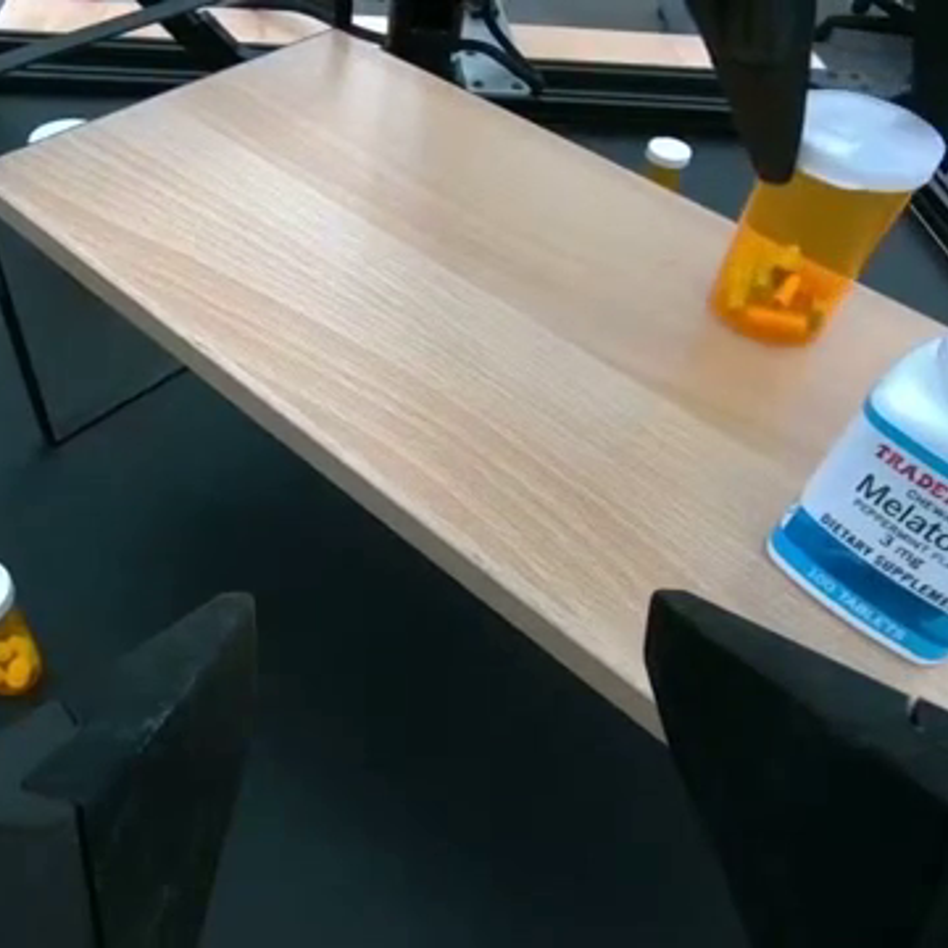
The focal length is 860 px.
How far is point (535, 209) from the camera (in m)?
0.322
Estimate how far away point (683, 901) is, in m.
0.304
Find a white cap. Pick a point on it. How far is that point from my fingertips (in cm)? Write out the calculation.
Where the fingertips would meet: at (449, 624), depth ~ 10.9 cm
White cap: at (875, 146), depth ~ 23.4 cm
Ahead = object depth - fingertip depth = 23.4 - 10.9 = 12.5 cm
Right of the fingertips ~ 13.0 cm
Down from the fingertips ~ -11.1 cm
Distance = sqrt(ahead**2 + right**2 + down**2) = sqrt(12.5**2 + 13.0**2 + (-11.1)**2) = 21.2 cm
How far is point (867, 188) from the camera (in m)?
0.231
